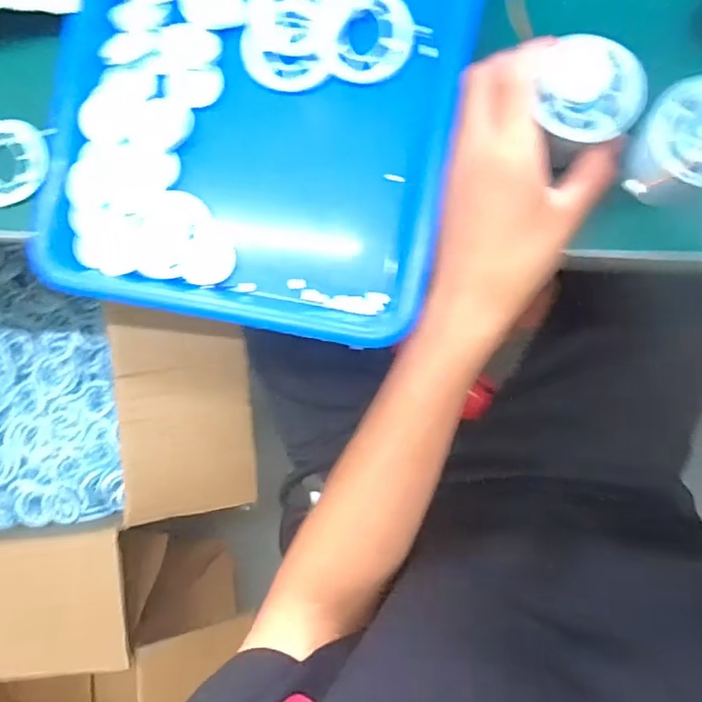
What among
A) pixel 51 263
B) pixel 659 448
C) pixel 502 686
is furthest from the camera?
pixel 659 448

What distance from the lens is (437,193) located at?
0.335m

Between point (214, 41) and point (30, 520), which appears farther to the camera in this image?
point (30, 520)

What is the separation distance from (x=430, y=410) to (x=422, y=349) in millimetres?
38

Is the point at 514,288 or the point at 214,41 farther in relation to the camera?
the point at 214,41

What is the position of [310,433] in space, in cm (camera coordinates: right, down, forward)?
(-4.4, 8.5, 56.5)

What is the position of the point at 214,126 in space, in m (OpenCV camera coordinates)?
(-0.092, -0.150, 0.365)

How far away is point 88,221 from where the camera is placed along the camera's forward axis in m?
0.358

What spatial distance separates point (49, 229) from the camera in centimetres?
35.2

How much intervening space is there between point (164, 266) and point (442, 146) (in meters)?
0.192

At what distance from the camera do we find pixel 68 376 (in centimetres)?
82.5

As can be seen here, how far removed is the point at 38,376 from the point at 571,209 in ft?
2.656

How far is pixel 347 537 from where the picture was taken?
13.38 inches

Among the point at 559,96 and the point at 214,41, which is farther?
the point at 214,41

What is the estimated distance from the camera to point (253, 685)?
0.982 feet

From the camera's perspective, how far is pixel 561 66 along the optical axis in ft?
0.996

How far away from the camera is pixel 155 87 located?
365mm

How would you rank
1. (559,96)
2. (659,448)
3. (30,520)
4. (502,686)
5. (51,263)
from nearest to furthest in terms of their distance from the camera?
1. (502,686)
2. (559,96)
3. (51,263)
4. (659,448)
5. (30,520)

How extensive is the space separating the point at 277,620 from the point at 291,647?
2.2cm

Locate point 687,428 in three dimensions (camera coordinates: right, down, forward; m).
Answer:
(0.327, 0.076, 0.552)

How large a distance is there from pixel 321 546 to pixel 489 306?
0.592 ft

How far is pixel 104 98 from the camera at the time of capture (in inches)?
14.16

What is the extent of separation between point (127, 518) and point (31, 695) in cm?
68.2
